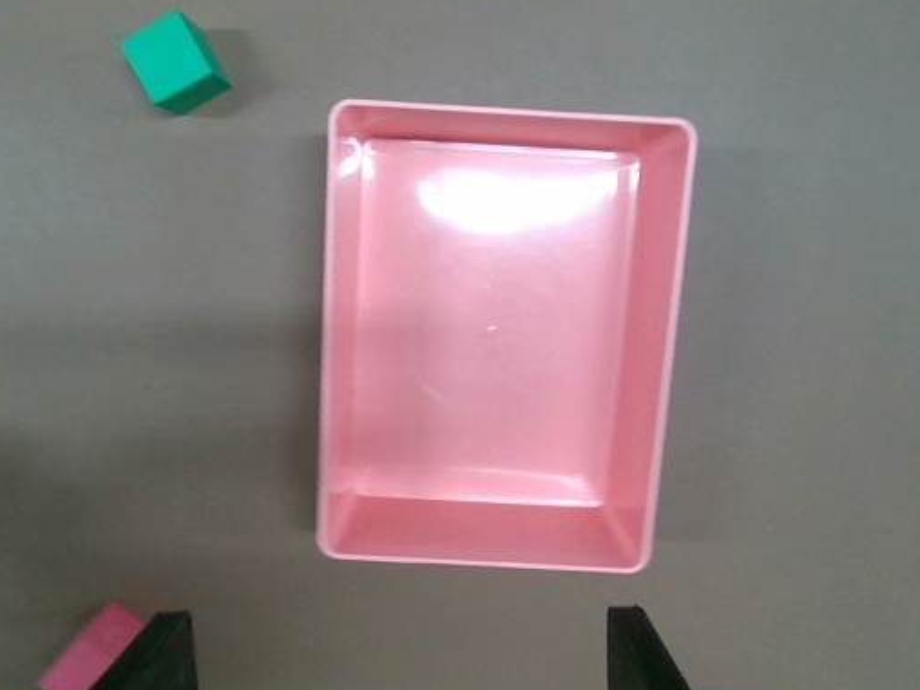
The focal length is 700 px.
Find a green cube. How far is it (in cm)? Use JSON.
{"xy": [180, 71], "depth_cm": 49.7}
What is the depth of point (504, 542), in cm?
54.0
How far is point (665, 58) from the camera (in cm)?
54.0
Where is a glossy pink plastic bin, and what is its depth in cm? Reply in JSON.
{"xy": [506, 243], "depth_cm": 56.6}
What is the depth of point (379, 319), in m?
0.58
